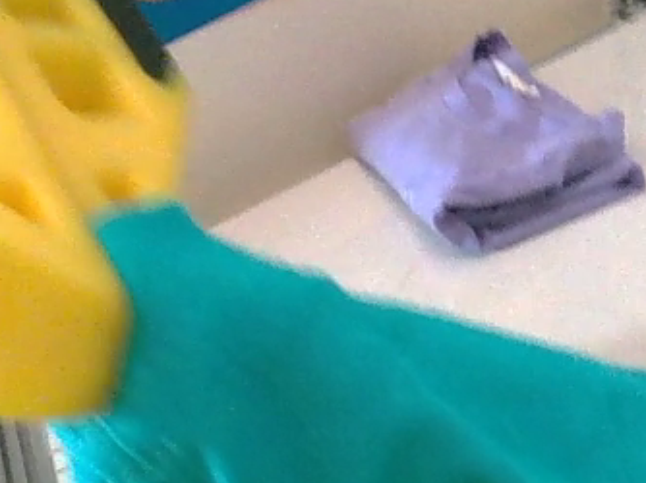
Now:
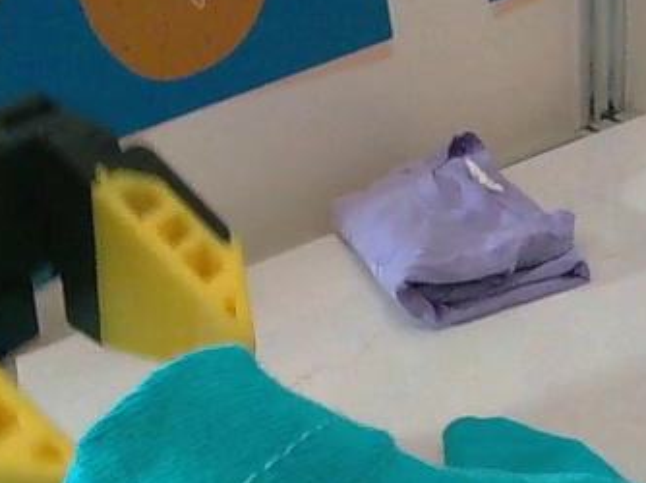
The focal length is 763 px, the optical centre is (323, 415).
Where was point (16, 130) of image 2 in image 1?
moved
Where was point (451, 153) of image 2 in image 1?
[476, 56]
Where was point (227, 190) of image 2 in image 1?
[232, 119]
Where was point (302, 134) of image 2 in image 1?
[309, 48]
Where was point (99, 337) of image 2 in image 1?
moved
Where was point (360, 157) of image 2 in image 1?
[374, 69]
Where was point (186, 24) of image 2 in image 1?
out of view
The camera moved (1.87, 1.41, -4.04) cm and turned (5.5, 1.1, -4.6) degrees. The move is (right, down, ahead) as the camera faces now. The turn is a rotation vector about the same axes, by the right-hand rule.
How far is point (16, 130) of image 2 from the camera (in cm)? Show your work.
Same point in image 1: it moved, so can't triangulate
Depth ≈ 20.6 cm
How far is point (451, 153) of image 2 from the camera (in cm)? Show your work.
Same point in image 1: (476, 56)
Lens distortion: small
With the camera's turn undone = (476, 56) rotated by (-5.5, -1.1, 4.6) degrees = (480, 155)
Shift in x = 480 - 451 = 29 px
Pixels from centre = 480 - 323 = 157 px
Depth = (focal length * move right - pixels from centre * move ahead) / shift = (763 * 1.87 - 157 * (-4.04)) / 29 = (1426.81 - (-634.28)) / 29 = 2061.09 / 29 = 71.1 cm
